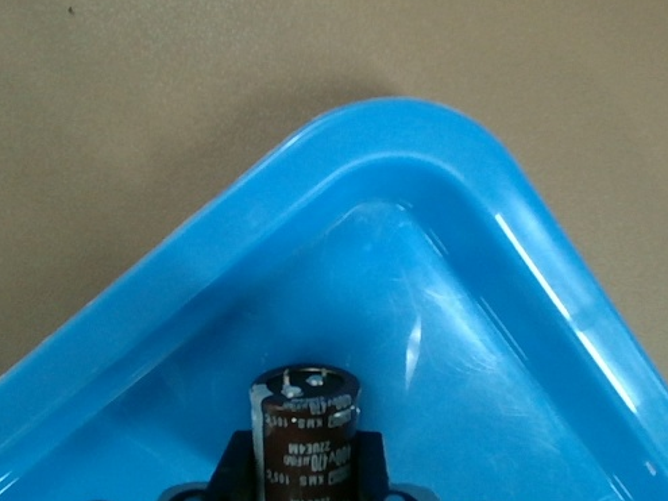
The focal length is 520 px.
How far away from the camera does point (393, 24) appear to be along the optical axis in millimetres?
146

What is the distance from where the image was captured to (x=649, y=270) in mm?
161

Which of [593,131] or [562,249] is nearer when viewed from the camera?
[562,249]

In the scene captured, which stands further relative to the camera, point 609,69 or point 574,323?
point 609,69

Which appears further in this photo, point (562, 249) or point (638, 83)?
point (638, 83)

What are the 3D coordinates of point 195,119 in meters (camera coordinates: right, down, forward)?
(-0.038, -0.036, 0.147)

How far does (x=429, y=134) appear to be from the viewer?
0.12 metres

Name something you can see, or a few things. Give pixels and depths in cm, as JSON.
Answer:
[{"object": "upright dark-brown capacitor", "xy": [304, 473], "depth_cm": 13.3}]

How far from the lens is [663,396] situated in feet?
0.43

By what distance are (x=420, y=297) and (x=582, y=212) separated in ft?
0.18

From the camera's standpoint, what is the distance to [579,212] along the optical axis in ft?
0.51

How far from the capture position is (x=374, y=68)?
0.15 meters

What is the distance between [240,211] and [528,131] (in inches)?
3.45

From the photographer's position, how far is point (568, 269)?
12.5cm

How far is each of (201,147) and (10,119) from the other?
0.05m

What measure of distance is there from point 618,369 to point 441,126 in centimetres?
7.6

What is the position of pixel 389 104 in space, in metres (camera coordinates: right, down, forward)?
(0.012, -0.032, 0.117)

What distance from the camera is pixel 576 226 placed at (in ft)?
0.52
